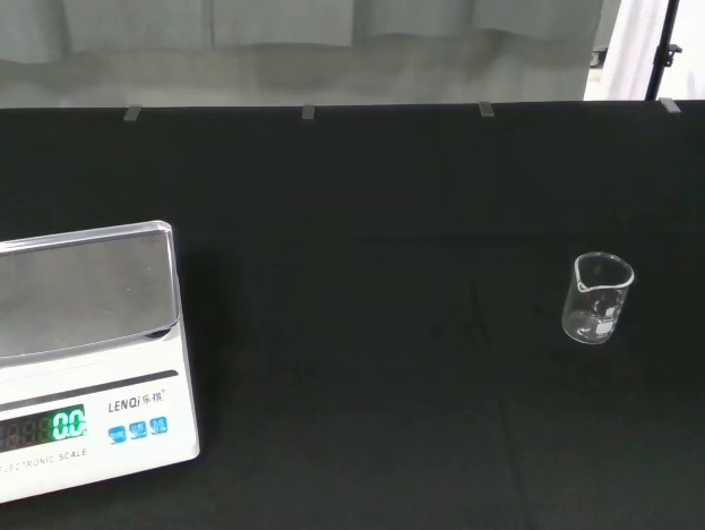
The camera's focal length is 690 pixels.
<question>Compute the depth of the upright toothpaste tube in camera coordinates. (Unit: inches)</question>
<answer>The camera can't see the upright toothpaste tube from here.</answer>
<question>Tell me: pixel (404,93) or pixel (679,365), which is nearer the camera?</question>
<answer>Pixel (679,365).</answer>
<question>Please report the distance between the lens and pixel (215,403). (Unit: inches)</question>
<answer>~24.7 in.</answer>
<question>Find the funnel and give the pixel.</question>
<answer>The camera can't see the funnel from here.</answer>
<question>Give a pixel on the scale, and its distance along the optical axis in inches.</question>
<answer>(86,356), 22.9 in</answer>
